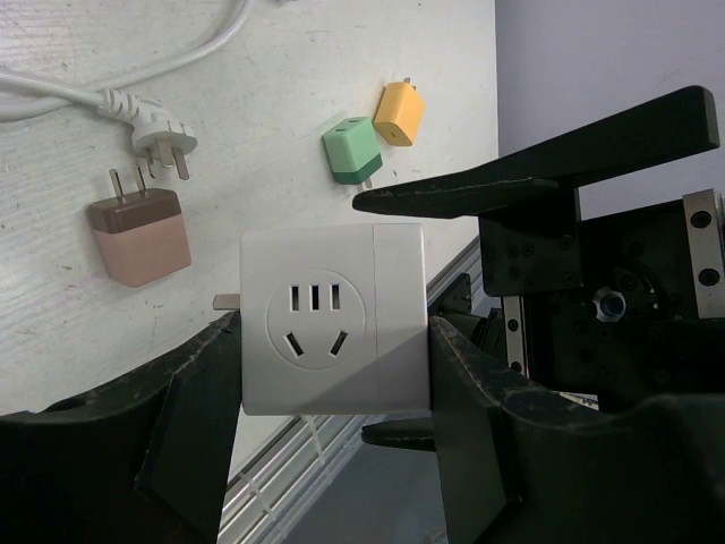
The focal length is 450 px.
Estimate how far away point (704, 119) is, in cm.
13.8
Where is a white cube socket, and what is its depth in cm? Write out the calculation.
Position in the image: (333, 308)
Edges: (332, 226), (336, 412)
Apparent size = √((336 − 332)² + (412 − 226)²) = 186 px
Real size ≈ 5.7 cm
Distance = focal length × real size ÷ apparent size = 450 × 5.7 ÷ 186 = 13.8 cm
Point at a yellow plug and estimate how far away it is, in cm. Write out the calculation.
Position in the image: (401, 107)
Edges: (390, 142), (409, 83)
Apparent size = √((409 − 390)² + (142 − 83)²) = 62 px
Real size ≈ 5.5 cm
Distance = focal length × real size ÷ apparent size = 450 × 5.5 ÷ 62 = 39.9 cm
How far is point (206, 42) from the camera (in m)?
0.270
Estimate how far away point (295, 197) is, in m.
0.352
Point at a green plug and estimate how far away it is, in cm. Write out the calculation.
Position in the image: (351, 142)
Edges: (344, 121), (362, 182)
Apparent size = √((362 − 344)² + (182 − 121)²) = 64 px
Real size ≈ 5.1 cm
Distance = focal length × real size ÷ apparent size = 450 × 5.1 ÷ 64 = 35.9 cm
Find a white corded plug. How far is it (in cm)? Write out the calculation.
Position in the image: (160, 136)
Edges: (133, 144), (170, 113)
Apparent size = √((170 − 133)² + (144 − 113)²) = 48 px
Real size ≈ 2.6 cm
Distance = focal length × real size ÷ apparent size = 450 × 2.6 ÷ 48 = 24.4 cm
